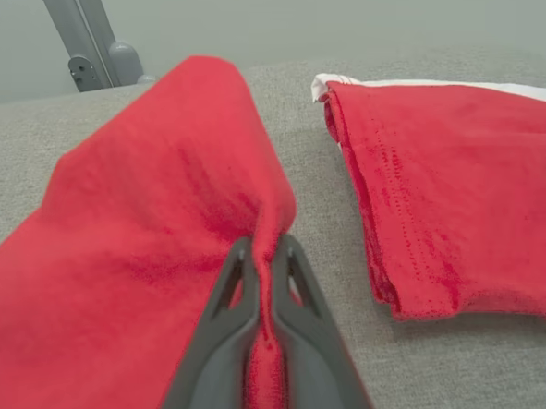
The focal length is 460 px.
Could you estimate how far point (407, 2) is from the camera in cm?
62.3

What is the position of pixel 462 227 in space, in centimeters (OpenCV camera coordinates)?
(7.7, 1.0, 19.1)

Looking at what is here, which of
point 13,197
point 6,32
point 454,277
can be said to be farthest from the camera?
point 6,32

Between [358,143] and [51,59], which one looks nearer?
[358,143]

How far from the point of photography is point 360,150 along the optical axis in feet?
0.685

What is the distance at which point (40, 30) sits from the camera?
22.53 inches

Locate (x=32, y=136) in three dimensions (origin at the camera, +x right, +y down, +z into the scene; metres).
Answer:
(-0.167, -0.047, 0.306)

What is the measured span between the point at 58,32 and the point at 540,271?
0.607 metres

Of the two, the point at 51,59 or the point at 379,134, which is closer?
the point at 379,134

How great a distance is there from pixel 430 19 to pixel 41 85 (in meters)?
0.556

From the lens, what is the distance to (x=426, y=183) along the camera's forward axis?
0.202 meters

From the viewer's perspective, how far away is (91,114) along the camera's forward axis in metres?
0.323

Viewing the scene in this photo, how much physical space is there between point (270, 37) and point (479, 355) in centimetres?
53.4

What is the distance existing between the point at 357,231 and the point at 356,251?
0.013 metres

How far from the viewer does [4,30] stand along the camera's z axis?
0.565 metres

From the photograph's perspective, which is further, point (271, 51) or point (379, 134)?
point (271, 51)

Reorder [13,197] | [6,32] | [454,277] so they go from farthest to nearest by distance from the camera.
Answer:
[6,32] > [13,197] > [454,277]

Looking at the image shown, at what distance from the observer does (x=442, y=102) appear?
0.769 feet

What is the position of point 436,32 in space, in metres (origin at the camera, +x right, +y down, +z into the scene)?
(0.231, -0.244, 0.663)

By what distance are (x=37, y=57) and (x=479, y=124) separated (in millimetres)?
587

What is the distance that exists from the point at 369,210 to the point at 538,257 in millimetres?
69

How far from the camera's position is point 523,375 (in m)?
0.192

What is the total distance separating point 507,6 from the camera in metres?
0.649
